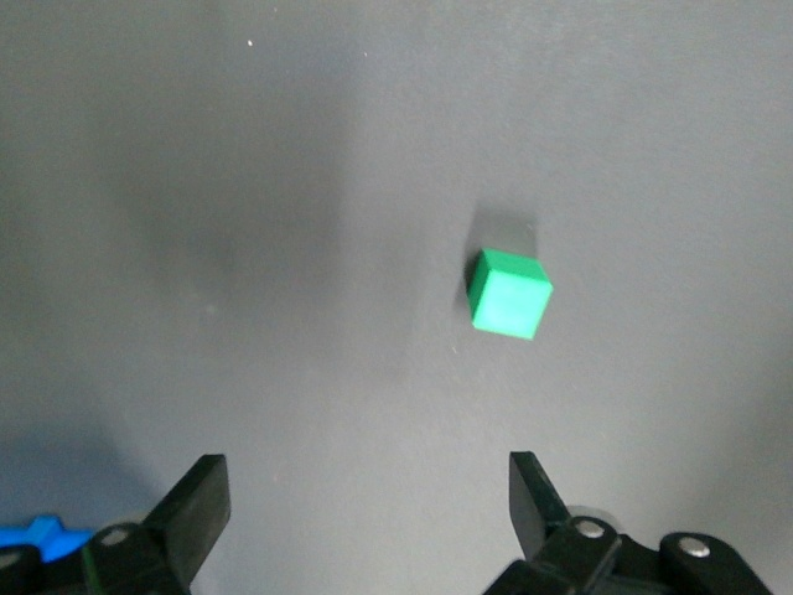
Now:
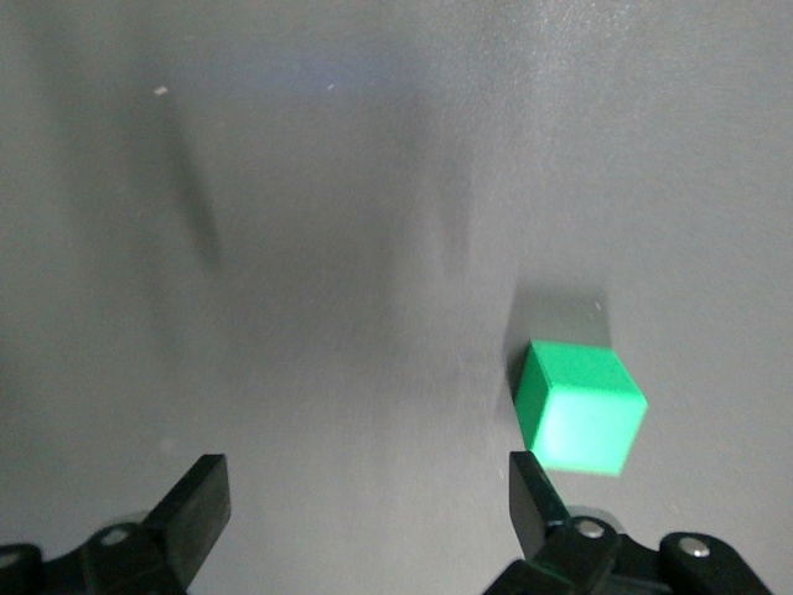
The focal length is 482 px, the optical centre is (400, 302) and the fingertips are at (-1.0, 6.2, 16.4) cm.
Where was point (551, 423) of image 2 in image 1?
[488, 300]
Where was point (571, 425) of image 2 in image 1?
[502, 299]
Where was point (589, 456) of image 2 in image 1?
[512, 325]
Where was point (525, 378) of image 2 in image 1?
[476, 274]
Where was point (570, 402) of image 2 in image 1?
[502, 283]
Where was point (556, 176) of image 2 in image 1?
[508, 131]
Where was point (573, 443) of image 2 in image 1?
[502, 315]
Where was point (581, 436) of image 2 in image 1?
[508, 308]
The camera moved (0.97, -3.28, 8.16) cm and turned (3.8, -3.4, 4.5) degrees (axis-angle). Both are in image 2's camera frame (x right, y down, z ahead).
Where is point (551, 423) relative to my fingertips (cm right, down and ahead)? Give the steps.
In image 1: (488, 300)
Lens distortion: small
With the camera's turn undone = (488, 300) rotated by (-3.8, 3.4, -4.5) degrees = (519, 324)
Disparity in y = 324 - 423 = -99 px
Pixels from centre = 324 - 302 = 22 px
Depth = (focal length * move down - pixels from centre * move ahead) / disparity = (482 * (-3.28) - 22 * 8.16) / (-99) = (-1580.96 - 179.52) / (-99) = -1760.48 / (-99) = 17.8 cm
Right of the camera = (x - centre x) * depth / focal length = (551 - 400) * 17.8 / 482 = 5.6 cm
Down from the camera = (y - centre y) * depth / focal length = (423 - 302) * 17.8 / 482 = 4.5 cm
From the fingertips = (right, down, depth) - fingertips = (5.6, 4.5, 17.8) - (-1.0, 6.2, 16.4) = (6.6, -1.7, 1.4) cm
Between the fingers? no
